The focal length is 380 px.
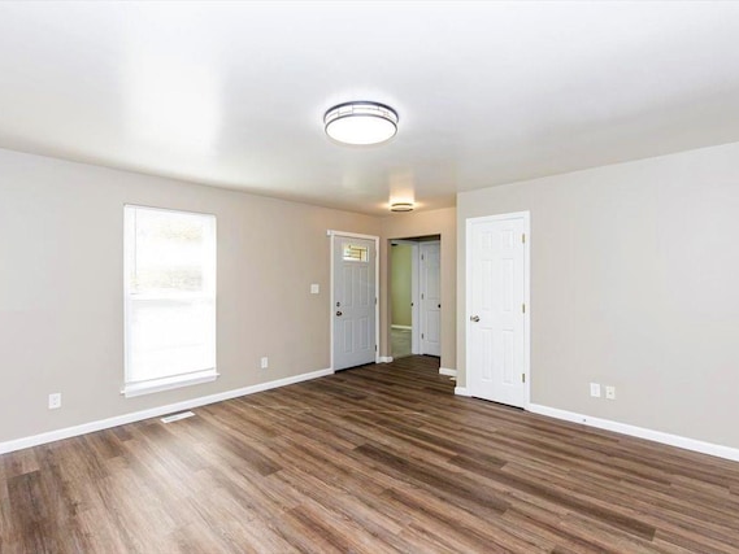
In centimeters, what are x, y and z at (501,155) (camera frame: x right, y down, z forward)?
(116, -106, 335)

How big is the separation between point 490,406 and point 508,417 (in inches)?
13.2

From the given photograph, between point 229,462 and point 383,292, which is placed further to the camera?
point 383,292

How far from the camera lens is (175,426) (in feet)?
12.3

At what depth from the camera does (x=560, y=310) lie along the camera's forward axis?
13.2 ft

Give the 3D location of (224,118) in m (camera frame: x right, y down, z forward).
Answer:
(-0.98, -1.06, 2.58)

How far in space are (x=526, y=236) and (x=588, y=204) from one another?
678 mm

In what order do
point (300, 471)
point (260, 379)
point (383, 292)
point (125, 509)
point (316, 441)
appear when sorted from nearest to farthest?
point (125, 509), point (300, 471), point (316, 441), point (260, 379), point (383, 292)

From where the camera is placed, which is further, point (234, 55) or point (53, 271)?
point (53, 271)

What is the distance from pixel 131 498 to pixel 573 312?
406 centimetres

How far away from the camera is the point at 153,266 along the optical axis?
4095 mm

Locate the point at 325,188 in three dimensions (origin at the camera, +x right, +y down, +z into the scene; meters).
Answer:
(-0.52, -1.05, 4.54)

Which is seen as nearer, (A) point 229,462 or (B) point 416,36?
(B) point 416,36

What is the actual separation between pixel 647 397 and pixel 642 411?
14cm

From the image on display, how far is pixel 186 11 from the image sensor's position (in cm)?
155

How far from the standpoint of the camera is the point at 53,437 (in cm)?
338

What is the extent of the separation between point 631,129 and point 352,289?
13.9ft

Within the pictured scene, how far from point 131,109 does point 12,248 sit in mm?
1876

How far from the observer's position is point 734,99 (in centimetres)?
234

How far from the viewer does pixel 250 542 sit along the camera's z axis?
2.08 metres

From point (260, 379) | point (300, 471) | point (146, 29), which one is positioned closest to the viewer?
point (146, 29)

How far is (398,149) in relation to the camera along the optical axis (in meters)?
3.21

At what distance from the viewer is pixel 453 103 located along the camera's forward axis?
236 centimetres
